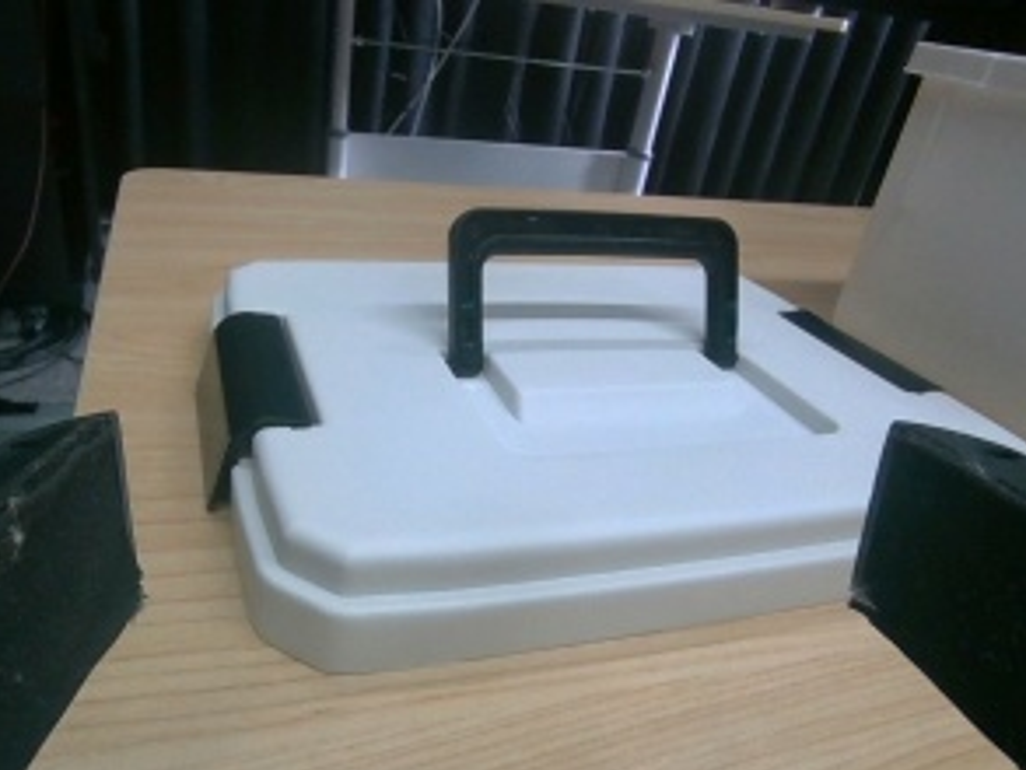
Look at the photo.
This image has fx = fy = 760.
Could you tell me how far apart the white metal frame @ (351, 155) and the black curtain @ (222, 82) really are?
About 31.2 centimetres.

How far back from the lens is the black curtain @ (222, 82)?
About 161.9 centimetres.

